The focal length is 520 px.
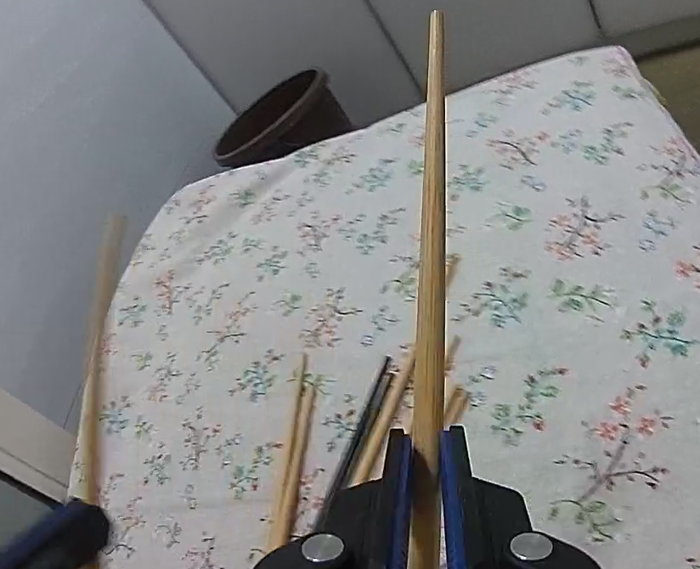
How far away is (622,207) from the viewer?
0.31m

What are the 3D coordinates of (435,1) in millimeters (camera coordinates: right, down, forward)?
(147, -555, 905)

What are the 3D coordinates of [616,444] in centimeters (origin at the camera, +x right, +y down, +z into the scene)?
(13.1, 7.9, 22.7)

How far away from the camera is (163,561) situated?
13.92 inches

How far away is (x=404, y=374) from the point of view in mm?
336

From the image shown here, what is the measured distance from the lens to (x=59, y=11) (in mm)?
760

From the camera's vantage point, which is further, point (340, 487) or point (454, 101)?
point (454, 101)

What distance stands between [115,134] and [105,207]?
0.15 m

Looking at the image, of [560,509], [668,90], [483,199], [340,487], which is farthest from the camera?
[668,90]

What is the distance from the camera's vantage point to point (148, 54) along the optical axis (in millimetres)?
953

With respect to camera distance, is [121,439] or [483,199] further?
[121,439]

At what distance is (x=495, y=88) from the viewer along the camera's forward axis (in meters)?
0.49

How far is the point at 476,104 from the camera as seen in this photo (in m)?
0.49

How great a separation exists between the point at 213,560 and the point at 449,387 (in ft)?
0.69

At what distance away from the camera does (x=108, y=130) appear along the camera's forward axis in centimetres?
83.4

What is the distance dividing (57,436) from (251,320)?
27.4 centimetres

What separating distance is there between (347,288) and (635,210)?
228 millimetres
